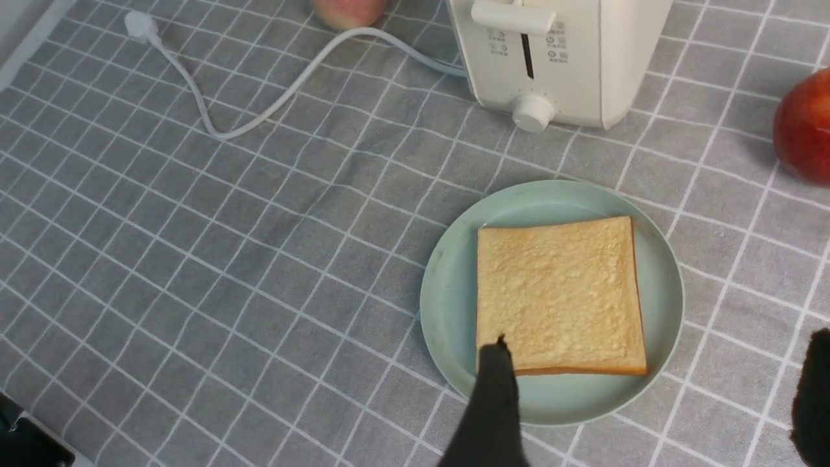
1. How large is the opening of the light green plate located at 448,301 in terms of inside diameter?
About 18 centimetres.
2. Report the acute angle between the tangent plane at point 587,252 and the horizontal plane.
About 1°.
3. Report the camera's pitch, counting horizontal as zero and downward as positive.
About 58°.
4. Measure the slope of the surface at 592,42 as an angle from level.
About 88°.
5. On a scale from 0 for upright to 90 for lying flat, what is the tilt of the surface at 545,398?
About 83°.
